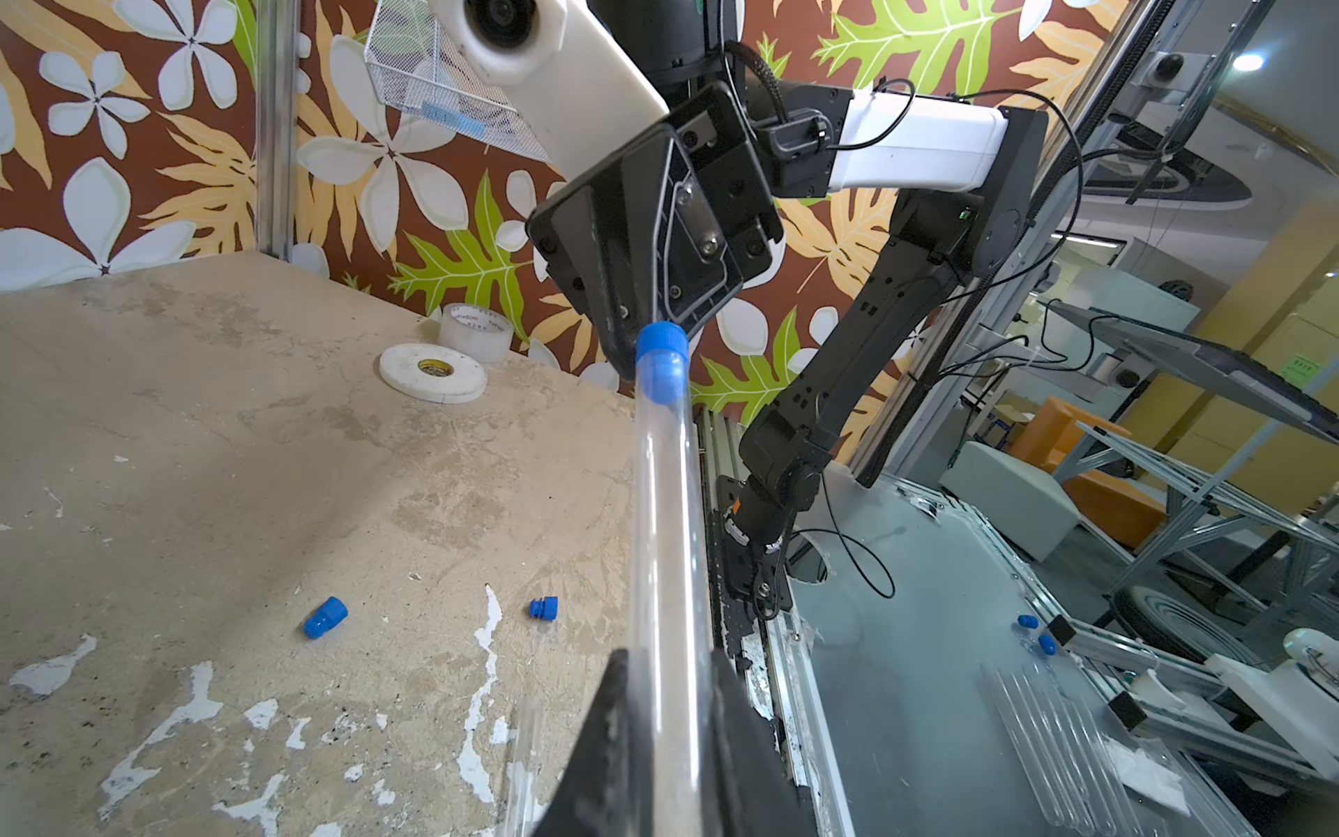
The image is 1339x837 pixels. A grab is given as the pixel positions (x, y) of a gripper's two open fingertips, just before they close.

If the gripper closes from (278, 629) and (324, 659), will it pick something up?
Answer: No

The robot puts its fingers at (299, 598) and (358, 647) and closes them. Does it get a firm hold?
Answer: Yes

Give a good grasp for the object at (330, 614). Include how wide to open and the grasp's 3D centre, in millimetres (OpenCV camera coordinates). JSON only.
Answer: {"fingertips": [[303, 610], [347, 640]], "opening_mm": 35, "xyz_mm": [-219, 127, 300]}

